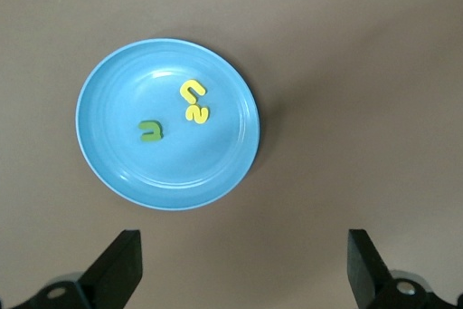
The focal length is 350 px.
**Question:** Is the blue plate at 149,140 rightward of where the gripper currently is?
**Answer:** no

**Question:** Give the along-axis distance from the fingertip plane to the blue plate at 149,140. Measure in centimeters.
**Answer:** 23

